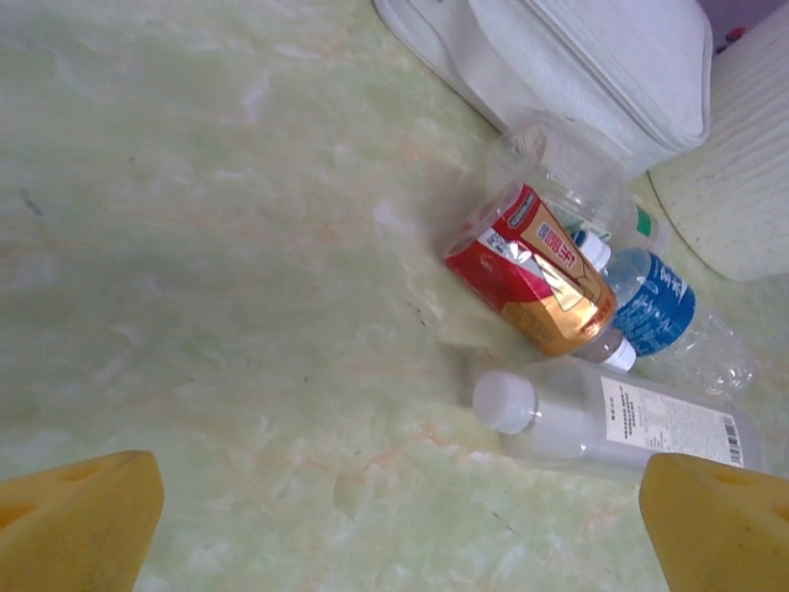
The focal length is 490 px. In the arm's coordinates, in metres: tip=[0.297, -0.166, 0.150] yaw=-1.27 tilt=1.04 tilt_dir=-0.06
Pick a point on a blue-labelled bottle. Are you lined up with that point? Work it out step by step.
Blue-labelled bottle: at (657, 311)
Going straight down, the gripper lands at: (233, 480)
Error right in the image ≈ 0.235 m
Error up in the image ≈ 0.108 m
Image right, in the arm's axes = (cos(yaw), sin(yaw)) = (cos(-1.27), sin(-1.27)) = (0.296, -0.955)
Image up, in the arm's axes = (-sin(yaw), cos(yaw)) = (0.955, 0.296)
Move = error right × image right + error up × image up = 0.235 × (0.296, -0.955) + 0.108 × (0.955, 0.296) = (0.173, -0.192) m
Goal = tip + move = (0.297, -0.166) + (0.173, -0.192) = (0.470, -0.358) m
Distance to move = √(0.173² + (-0.192)²) = 0.258 m
Lined up (within 0.02 m)? 0.258 ≥ 0.02, so no
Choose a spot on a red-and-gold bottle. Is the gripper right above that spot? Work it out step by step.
Red-and-gold bottle: at (533, 265)
Going straight down, the gripper lands at: (233, 480)
Error right in the image ≈ 0.130 m
Error up in the image ≈ 0.112 m
Image right, in the arm's axes = (cos(yaw), sin(yaw)) = (cos(-1.27), sin(-1.27)) = (0.296, -0.955)
Image up, in the arm's axes = (-sin(yaw), cos(yaw)) = (0.955, 0.296)
Move = error right × image right + error up × image up = 0.130 × (0.296, -0.955) + 0.112 × (0.955, 0.296) = (0.145, -0.091) m
Goal = tip + move = (0.297, -0.166) + (0.145, -0.091) = (0.442, -0.257) m
Distance to move = √(0.145² + (-0.091)²) = 0.171 m
Lined up (within 0.02 m)? 0.171 ≥ 0.02, so no
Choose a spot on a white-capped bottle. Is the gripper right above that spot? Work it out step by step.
White-capped bottle: at (592, 421)
Going straight down, the gripper lands at: (233, 480)
Error right in the image ≈ 0.157 m
Error up in the image ≈ 0.032 m
Image right, in the arm's axes = (cos(yaw), sin(yaw)) = (cos(-1.27), sin(-1.27)) = (0.296, -0.955)
Image up, in the arm's axes = (-sin(yaw), cos(yaw)) = (0.955, 0.296)
Move = error right × image right + error up × image up = 0.157 × (0.296, -0.955) + 0.032 × (0.955, 0.296) = (0.077, -0.140) m
Goal = tip + move = (0.297, -0.166) + (0.077, -0.140) = (0.374, -0.306) m
Distance to move = √(0.077² + (-0.140)²) = 0.160 m
Lined up (within 0.02 m)? 0.160 ≥ 0.02, so no
